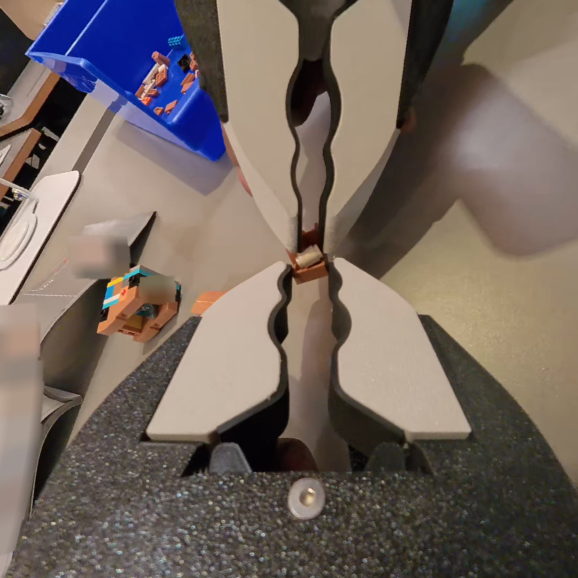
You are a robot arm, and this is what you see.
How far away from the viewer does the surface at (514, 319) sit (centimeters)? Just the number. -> 11.3
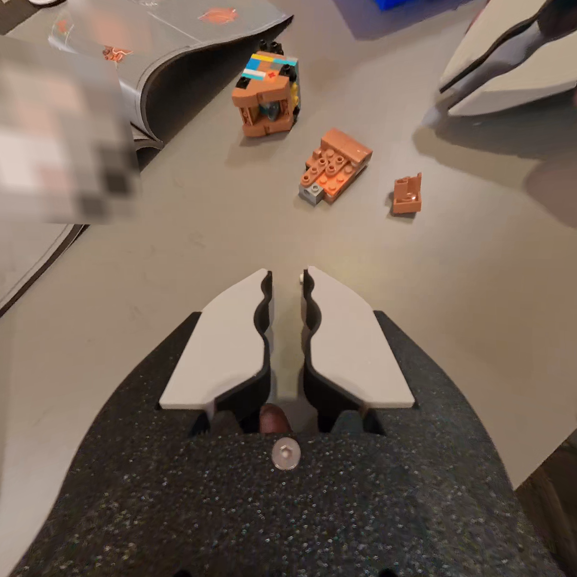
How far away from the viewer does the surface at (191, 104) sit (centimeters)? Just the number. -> 20.4
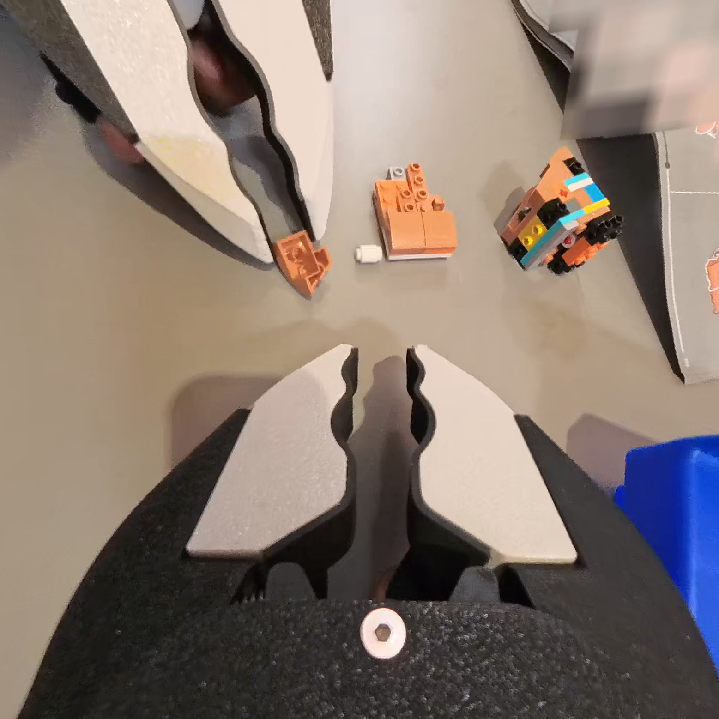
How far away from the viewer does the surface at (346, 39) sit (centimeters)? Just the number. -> 22.7
